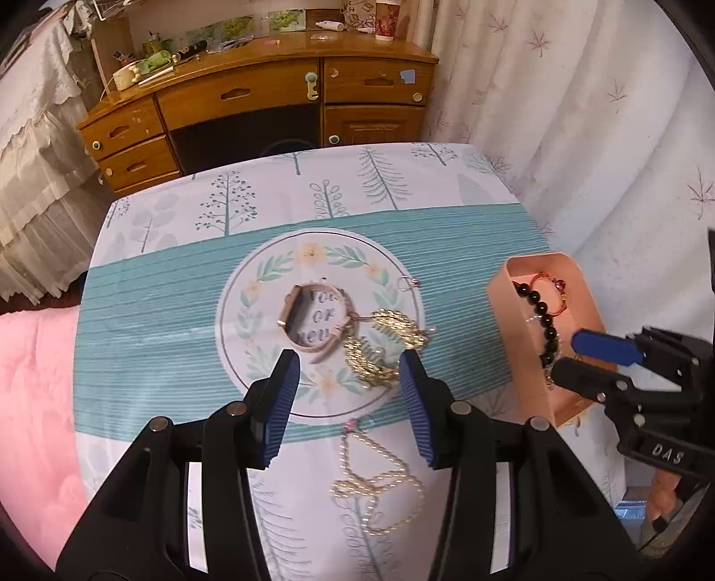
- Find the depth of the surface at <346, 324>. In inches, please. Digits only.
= 9.8
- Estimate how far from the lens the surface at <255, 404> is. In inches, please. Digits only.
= 3.2
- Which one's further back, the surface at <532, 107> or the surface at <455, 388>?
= surface at <532, 107>
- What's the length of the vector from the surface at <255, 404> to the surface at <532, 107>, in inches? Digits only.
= 25.7
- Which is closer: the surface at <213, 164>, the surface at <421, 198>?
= surface at <421, 198>
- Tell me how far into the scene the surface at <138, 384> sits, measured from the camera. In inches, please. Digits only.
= 8.2
